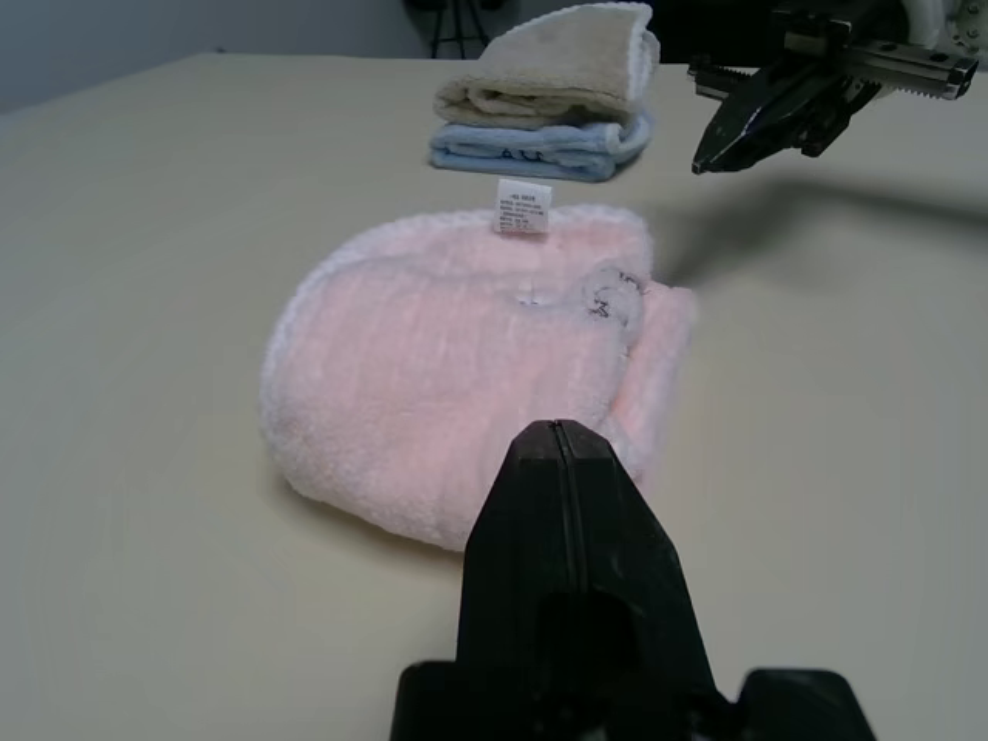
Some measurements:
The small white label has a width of 2 cm.
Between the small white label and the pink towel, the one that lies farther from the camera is the small white label.
